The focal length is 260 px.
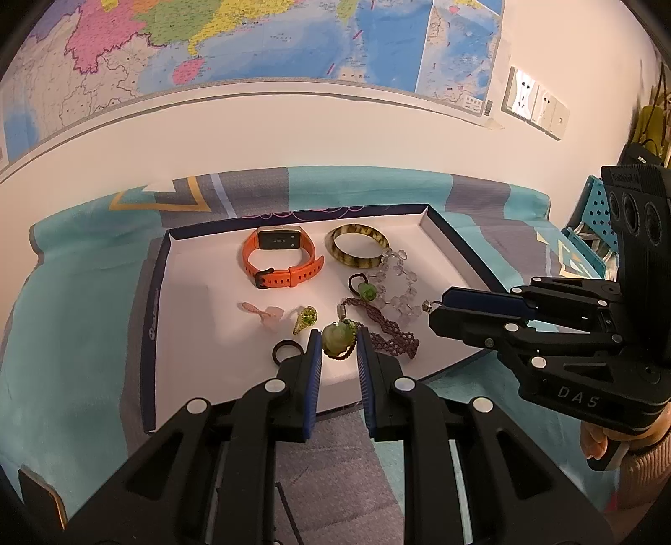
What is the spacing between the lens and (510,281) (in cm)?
26.3

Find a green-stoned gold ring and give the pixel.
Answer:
(305, 319)

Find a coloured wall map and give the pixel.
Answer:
[251,37]

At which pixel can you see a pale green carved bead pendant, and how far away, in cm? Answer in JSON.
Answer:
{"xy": [335, 338], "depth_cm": 12.5}

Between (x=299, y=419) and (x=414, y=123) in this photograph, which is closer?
(x=299, y=419)

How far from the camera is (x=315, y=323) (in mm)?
195

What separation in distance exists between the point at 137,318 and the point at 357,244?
226 mm

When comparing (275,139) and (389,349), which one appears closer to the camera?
(389,349)

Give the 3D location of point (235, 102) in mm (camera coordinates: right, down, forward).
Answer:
(-113, -187, 225)

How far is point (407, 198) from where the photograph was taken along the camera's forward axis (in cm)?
35.7

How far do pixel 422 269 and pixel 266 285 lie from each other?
0.507 feet

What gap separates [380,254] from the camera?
0.264 meters

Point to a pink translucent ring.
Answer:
(262, 315)

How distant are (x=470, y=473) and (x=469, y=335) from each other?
7.9 cm

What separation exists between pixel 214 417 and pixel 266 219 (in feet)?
0.668

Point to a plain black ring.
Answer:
(286,351)

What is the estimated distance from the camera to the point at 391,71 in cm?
24.3

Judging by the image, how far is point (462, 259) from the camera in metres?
0.259

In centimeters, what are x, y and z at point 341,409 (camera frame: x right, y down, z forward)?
(0.2, 7.5, 12.5)

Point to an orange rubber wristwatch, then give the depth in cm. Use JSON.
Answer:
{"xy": [279, 260], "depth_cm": 23.7}

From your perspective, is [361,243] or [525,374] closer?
[525,374]

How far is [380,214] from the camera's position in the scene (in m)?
0.285

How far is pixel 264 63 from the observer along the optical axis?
0.203 m
